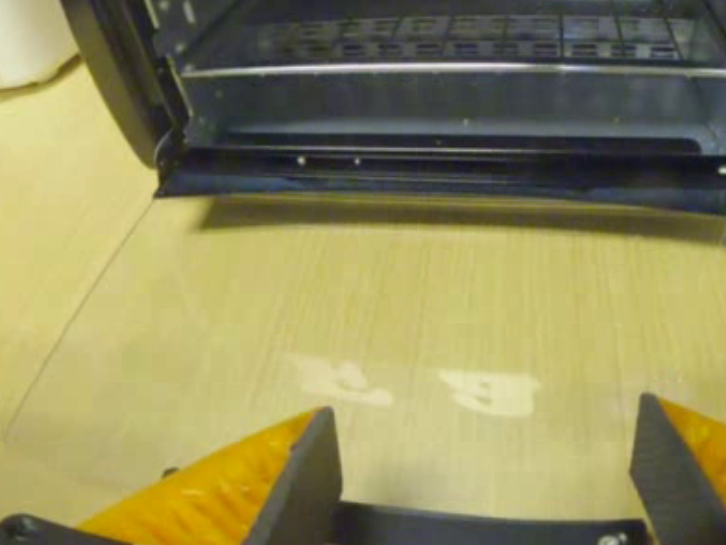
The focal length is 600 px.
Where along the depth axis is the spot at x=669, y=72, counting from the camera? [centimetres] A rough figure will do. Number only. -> 20
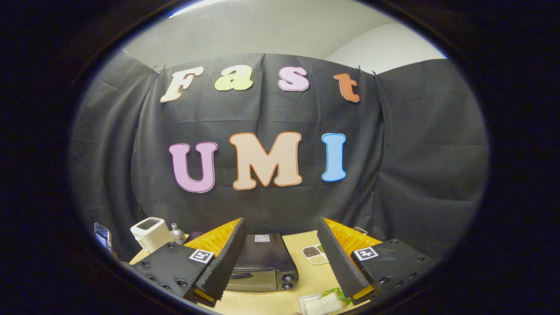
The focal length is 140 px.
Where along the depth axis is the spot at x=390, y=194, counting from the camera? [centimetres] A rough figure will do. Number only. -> 74
